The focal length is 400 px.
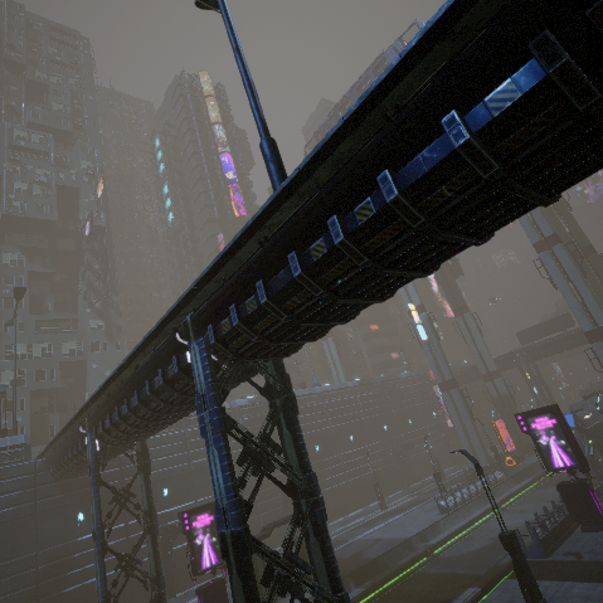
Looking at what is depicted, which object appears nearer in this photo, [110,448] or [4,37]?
[110,448]

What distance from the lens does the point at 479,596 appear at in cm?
1978

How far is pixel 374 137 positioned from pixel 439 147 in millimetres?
1254

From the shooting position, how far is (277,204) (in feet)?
27.6

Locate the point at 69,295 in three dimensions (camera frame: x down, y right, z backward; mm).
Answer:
(-985, -32476, -54857)

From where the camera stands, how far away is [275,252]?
29.5 ft

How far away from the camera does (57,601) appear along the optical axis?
90.8 feet

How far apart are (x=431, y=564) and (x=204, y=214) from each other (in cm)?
5778

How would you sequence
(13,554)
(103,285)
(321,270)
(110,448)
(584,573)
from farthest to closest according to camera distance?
(103,285), (13,554), (110,448), (584,573), (321,270)

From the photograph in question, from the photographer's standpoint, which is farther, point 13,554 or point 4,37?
point 4,37

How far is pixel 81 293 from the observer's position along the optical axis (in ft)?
170

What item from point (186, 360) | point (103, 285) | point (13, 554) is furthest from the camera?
point (103, 285)

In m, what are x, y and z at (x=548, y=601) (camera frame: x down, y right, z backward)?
(11.16, 9.19, -16.18)

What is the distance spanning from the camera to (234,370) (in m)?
13.1

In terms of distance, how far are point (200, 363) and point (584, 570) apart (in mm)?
18217

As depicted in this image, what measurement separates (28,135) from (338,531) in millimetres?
62042

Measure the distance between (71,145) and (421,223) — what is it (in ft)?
230

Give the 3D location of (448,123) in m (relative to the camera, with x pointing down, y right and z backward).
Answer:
(-2.63, 2.16, -5.92)

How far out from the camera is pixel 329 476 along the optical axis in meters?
45.7

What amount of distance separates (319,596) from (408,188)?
10.4m

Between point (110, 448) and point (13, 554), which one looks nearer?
point (110, 448)

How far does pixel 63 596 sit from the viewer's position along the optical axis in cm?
2799

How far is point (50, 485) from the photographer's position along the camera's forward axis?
30.0 meters
